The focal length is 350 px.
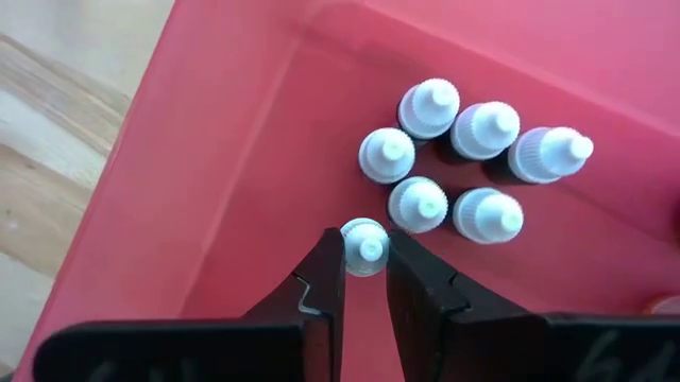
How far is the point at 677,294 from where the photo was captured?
0.14 meters

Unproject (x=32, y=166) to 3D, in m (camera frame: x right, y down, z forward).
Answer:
(-0.137, -0.011, 0.153)

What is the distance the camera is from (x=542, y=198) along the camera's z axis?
14.2 cm

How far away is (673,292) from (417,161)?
0.384 ft

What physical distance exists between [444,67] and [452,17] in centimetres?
2.1

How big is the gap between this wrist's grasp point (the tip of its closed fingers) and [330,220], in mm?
40

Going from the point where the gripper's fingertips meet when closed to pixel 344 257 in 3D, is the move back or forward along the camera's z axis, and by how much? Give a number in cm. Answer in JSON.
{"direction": "back", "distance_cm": 2.5}

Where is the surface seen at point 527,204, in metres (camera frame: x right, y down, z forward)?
(0.078, 0.005, 0.142)

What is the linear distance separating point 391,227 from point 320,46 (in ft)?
0.27

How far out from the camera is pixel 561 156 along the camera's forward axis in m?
0.10

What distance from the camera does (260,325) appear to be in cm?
3.5

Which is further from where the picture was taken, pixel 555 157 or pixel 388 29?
pixel 388 29

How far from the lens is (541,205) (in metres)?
0.14

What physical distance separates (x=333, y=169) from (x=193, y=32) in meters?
0.09

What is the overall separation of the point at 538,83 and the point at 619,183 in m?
0.05

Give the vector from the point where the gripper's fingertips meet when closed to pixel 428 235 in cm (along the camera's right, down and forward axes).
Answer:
(2.7, 0.0, 3.5)

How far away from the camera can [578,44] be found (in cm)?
14.1

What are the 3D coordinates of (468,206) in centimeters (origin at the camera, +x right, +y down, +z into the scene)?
(4.1, 0.5, 10.8)

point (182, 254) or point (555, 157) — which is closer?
point (555, 157)

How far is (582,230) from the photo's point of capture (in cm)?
14.1

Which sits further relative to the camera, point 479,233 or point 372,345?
point 372,345

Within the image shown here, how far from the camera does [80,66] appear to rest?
15.2cm

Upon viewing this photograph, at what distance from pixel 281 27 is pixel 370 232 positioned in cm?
10.0

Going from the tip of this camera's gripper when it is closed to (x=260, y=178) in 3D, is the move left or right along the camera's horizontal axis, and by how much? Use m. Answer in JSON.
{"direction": "left", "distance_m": 0.044}

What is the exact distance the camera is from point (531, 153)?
0.342 feet
